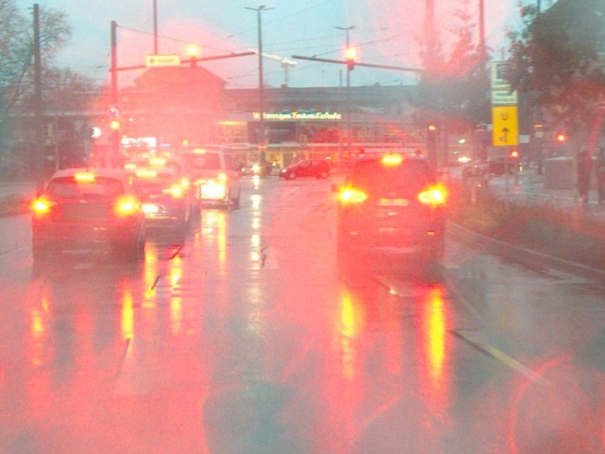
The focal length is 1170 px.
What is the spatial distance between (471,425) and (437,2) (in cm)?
921

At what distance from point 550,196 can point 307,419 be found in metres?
20.1

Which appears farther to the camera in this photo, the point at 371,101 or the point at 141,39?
the point at 141,39

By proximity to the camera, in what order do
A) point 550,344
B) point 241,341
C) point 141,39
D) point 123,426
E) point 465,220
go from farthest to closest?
1. point 141,39
2. point 465,220
3. point 550,344
4. point 241,341
5. point 123,426

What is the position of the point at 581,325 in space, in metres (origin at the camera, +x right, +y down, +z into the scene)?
(6.30, 2.12, 26.32)

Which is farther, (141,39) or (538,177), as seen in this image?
(141,39)

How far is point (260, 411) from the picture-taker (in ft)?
24.6

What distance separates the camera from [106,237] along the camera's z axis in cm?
1896

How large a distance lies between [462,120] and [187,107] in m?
26.1

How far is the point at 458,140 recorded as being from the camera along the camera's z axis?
2680 cm

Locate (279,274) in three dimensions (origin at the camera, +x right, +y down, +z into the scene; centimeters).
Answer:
(-36, 73, 1901)

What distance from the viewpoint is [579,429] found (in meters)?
26.0

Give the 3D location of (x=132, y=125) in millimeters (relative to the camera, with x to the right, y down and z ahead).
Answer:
(-7362, -4202, 51228)

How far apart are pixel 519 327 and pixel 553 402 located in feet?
5.83

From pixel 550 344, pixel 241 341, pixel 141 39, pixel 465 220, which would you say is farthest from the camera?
pixel 141 39

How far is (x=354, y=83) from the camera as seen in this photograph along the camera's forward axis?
88.3 ft

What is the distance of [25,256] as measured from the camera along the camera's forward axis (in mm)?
19039

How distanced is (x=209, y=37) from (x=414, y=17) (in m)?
25.5

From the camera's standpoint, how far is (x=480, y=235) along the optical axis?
26.8 metres

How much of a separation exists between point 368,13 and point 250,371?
1884 cm

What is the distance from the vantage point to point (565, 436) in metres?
26.1

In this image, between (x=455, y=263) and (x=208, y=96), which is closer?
(x=455, y=263)

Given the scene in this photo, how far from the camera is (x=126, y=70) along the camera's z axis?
5088 cm
